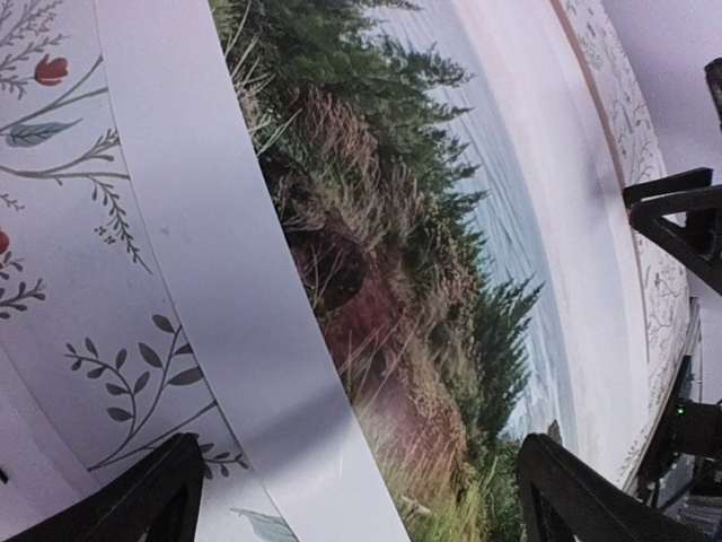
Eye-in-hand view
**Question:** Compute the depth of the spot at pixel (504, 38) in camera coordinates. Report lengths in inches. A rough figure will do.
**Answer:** Roughly 7 inches.

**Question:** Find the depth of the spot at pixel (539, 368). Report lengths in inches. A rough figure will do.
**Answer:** Roughly 7 inches.

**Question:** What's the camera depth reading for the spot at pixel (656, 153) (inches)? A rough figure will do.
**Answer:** Roughly 13 inches.

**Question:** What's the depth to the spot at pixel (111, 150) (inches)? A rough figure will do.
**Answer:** Roughly 3 inches.

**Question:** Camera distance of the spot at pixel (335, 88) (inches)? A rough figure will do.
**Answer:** Roughly 5 inches.

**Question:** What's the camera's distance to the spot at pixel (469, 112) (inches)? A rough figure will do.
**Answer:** Roughly 6 inches.

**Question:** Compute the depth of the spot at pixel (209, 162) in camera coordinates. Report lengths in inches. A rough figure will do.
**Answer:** Roughly 4 inches.

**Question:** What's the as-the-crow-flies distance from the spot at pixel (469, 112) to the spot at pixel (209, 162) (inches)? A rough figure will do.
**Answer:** Roughly 5 inches.

